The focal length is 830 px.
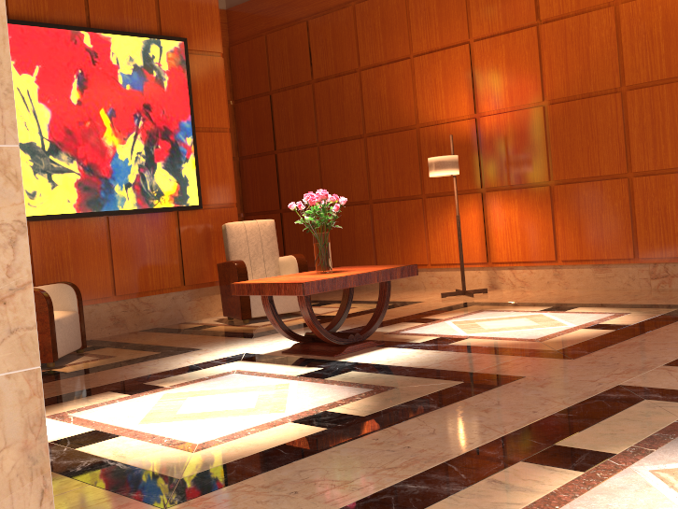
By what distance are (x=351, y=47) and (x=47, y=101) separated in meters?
4.13

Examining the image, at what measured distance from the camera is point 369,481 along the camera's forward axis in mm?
2903

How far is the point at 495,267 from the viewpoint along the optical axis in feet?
29.6

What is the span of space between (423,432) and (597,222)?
5210 millimetres

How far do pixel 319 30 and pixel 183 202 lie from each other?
11.2 feet

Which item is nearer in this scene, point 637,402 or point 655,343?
point 637,402

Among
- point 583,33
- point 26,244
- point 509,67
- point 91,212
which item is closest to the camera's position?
point 26,244

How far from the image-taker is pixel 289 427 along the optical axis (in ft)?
12.3

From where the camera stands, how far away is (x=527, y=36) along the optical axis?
8.43 m

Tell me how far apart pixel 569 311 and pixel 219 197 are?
375cm

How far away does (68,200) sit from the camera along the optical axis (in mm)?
7284

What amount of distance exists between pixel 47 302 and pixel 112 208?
1812mm

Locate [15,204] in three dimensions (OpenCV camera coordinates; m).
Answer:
(-0.86, -0.13, 2.15)

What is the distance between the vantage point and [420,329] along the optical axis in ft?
21.3

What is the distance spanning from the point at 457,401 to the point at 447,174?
4.55 meters

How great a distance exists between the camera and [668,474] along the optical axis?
2754 millimetres

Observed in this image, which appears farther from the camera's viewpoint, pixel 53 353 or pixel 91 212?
pixel 91 212

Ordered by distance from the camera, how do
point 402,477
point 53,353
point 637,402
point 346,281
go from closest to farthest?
point 402,477 < point 637,402 < point 346,281 < point 53,353

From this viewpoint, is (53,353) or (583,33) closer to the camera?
(53,353)

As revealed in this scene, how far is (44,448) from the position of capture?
2.20 meters

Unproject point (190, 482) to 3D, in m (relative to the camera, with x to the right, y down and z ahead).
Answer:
(-0.55, 0.84, 3.04)

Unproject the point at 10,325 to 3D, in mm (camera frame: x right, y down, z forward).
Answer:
(-864, 187, 2136)

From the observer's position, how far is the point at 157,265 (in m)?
8.02
